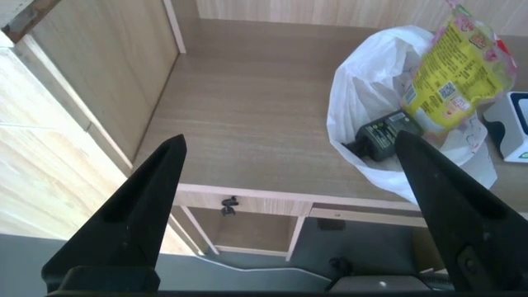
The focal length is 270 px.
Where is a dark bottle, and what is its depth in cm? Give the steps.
Pixel: (373, 144)
Edge pixels: (372, 122), (394, 153)
Span in pixels = sqrt((394 - 372)^2 + (153 - 122)^2) = 38 px
Physical span ≈ 6.0 cm
Depth = focal length * physical span / span in pixels = 270 * 6.0 / 38 = 42.6 cm
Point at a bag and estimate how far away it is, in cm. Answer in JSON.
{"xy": [374, 73], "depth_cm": 52.3}
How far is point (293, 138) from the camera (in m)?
0.468
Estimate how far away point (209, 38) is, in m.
0.618
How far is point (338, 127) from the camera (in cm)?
46.6
